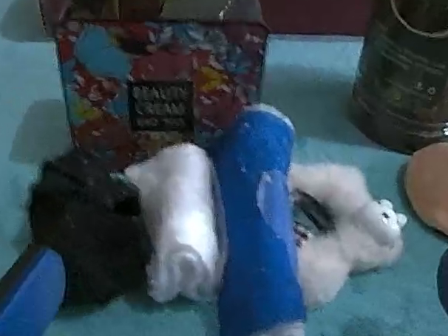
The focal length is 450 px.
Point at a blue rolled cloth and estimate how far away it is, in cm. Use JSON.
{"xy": [260, 232], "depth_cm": 12.2}
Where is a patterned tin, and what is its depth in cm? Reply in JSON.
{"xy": [163, 66], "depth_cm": 14.3}
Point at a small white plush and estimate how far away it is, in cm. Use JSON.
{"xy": [348, 230], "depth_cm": 14.2}
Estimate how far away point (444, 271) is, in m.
0.10
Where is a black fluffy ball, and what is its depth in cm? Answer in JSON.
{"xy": [87, 221], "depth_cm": 11.6}
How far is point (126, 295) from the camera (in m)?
0.13
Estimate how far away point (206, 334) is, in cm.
12.0
